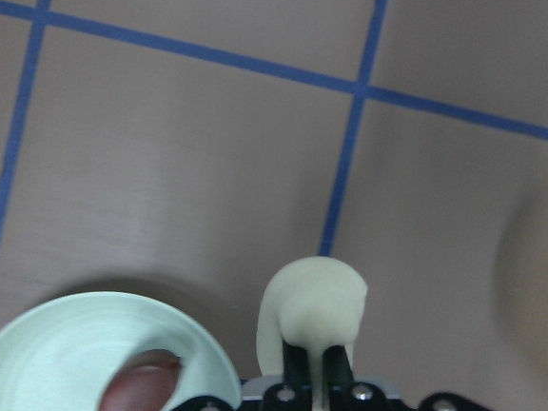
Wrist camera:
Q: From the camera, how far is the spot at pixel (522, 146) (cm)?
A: That's 34.6 centimeters.
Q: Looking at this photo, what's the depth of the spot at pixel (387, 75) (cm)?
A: It's 33.5 centimeters away.
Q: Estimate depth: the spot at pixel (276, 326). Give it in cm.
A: Maybe 17.3 centimeters.
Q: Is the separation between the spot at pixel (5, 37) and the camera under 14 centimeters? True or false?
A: false
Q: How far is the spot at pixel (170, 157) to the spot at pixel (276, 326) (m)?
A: Just about 0.193 meters.
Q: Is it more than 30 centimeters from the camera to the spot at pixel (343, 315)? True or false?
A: false
